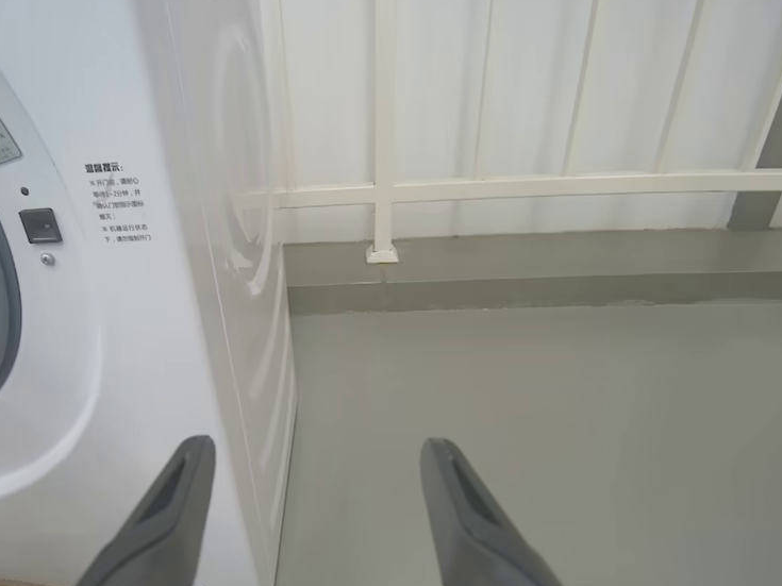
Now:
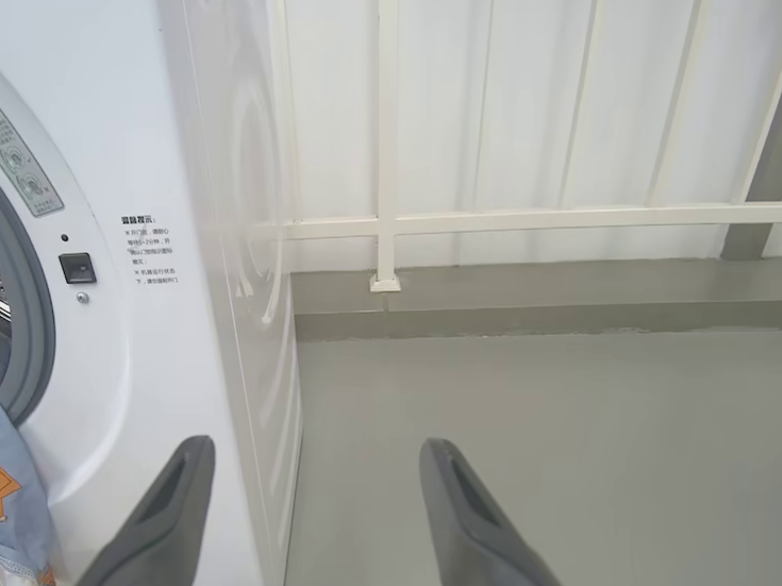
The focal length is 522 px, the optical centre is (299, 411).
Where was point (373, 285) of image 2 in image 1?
[370, 256]
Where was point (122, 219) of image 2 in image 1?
[86, 167]
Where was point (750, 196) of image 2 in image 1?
[760, 163]
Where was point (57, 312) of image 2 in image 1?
[21, 275]
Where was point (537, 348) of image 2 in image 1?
[539, 321]
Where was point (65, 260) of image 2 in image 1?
[26, 216]
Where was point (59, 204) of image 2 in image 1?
[16, 153]
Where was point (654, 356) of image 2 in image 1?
[660, 329]
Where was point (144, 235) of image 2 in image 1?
[111, 186]
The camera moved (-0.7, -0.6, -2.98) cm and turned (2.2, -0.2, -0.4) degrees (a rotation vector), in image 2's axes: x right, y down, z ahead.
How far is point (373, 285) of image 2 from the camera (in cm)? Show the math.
Same point in image 1: (370, 256)
Lens distortion: small
Corrected for the turn = (370, 256) rotated by (-2.2, 0.2, 0.4) degrees = (372, 278)
Disparity in y = 278 - 285 = -7 px, too small to triangulate
Depth ~ 128.2 cm
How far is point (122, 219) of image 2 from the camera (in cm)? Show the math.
Same point in image 1: (86, 167)
Lens distortion: small
Corrected for the turn = (86, 167) rotated by (-2.2, 0.2, 0.4) degrees = (93, 190)
Disparity in x = 93 - 122 = -29 px
Pixels from centre = 93 - 299 = -206 px
Depth = (focal length * move right - pixels from centre * move ahead) / disparity = (522 * (-0.7) - (-206) * (-2.98)) / (-29) = (-365.4 - 613.88) / (-29) = -979.28 / (-29) = 33.8 cm
